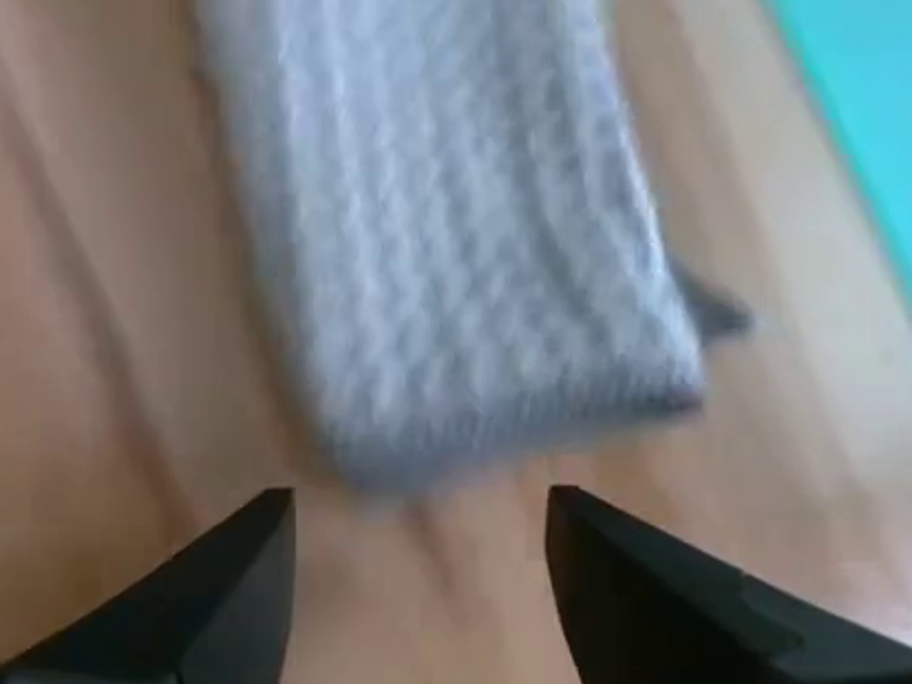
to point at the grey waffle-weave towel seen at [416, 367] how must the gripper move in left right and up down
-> Left 1 millimetre and up 17 millimetres.
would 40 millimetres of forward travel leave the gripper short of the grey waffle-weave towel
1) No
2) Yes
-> 1)
